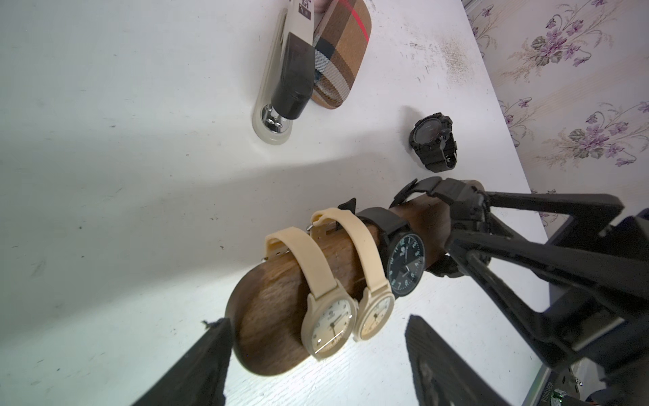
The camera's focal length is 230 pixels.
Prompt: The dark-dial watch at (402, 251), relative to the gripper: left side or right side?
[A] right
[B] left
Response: [A] right

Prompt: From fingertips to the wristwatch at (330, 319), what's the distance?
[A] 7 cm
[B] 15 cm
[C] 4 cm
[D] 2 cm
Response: [D] 2 cm

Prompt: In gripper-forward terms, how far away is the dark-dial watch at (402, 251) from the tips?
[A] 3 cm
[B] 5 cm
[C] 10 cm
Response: [B] 5 cm

